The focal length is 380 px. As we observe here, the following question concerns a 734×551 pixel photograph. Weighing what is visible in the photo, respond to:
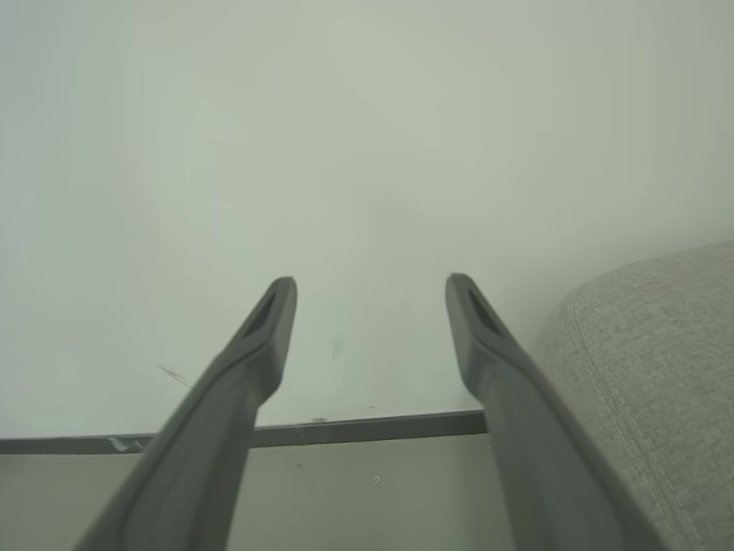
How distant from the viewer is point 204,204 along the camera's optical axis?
1.232 feet

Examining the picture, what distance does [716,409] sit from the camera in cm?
15.5

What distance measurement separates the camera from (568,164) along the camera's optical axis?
32.5 centimetres

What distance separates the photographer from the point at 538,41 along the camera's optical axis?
276mm

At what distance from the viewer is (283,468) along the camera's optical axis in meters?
0.570

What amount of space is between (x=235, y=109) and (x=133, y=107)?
0.318 ft

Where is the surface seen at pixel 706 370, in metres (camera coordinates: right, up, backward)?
(0.151, -0.042, -0.170)

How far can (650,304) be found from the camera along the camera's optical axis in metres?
0.215

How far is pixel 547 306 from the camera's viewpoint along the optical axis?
41.4 cm

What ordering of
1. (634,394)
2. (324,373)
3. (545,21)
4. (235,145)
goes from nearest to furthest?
(634,394), (545,21), (235,145), (324,373)

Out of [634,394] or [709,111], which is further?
[709,111]

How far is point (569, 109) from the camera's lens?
0.985 feet

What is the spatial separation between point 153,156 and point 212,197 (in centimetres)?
6.6

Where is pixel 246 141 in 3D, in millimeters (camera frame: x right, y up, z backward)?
(-108, 121, -336)

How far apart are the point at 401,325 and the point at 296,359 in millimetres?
150

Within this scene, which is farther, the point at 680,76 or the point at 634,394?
the point at 680,76

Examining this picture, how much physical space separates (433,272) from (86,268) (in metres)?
0.409

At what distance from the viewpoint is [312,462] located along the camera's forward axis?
0.568 metres

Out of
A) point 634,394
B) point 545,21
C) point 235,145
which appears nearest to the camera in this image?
point 634,394

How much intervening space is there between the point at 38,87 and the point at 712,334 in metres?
0.524

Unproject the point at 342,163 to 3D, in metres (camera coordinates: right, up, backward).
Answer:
(-0.022, 0.101, -0.341)

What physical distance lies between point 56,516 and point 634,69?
3.090 ft
